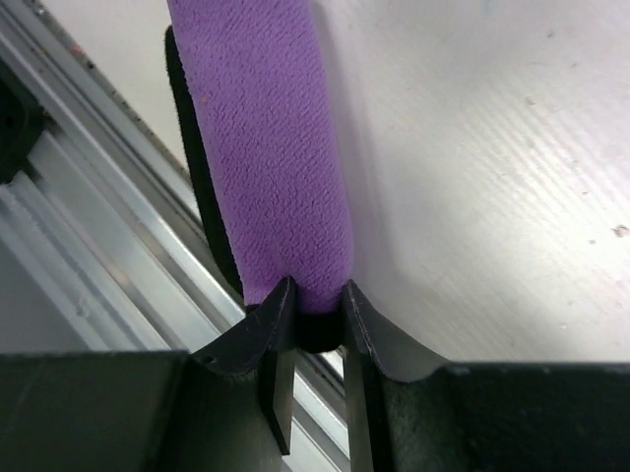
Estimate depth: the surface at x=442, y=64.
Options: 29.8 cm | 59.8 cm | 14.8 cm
14.8 cm
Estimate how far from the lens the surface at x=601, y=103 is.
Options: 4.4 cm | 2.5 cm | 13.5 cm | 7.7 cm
13.5 cm
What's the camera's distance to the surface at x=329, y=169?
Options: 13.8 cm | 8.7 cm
13.8 cm
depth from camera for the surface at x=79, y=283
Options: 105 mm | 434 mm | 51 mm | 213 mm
213 mm
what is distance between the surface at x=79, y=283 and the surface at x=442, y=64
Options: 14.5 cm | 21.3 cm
21.3 cm
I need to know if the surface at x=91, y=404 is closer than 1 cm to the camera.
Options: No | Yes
No
